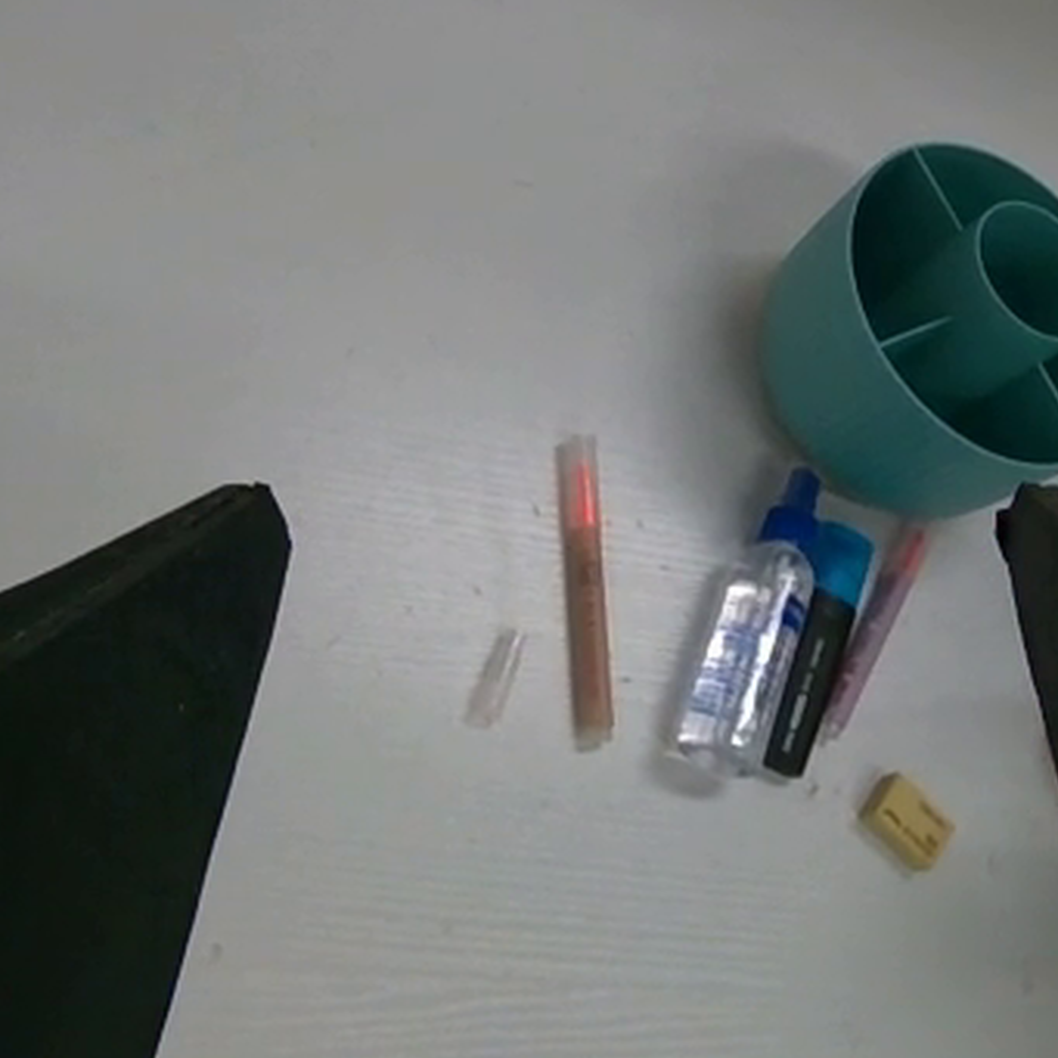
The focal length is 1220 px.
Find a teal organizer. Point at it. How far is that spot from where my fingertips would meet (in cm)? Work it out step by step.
Where the fingertips would meet: at (643, 510), depth ≈ 14.9 cm
Teal organizer: at (947, 321), depth ≈ 47.3 cm
Ahead = object depth - fingertip depth = 47.3 - 14.9 = 32.4 cm
Right of the fingertips ≈ 10.6 cm
Down from the fingertips ≈ -3.8 cm
Total distance = √(ahead² + right² + down²) = √(32.4² + 10.6² + (-3.8)²) = 34.3 cm
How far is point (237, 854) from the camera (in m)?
0.374
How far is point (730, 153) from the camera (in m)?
0.584
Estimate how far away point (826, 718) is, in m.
0.481
